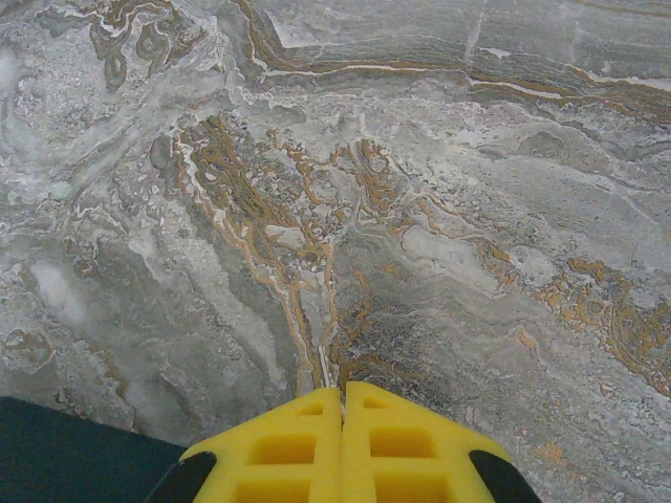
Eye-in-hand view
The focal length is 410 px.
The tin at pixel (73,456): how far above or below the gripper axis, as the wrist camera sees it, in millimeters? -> 59 mm down
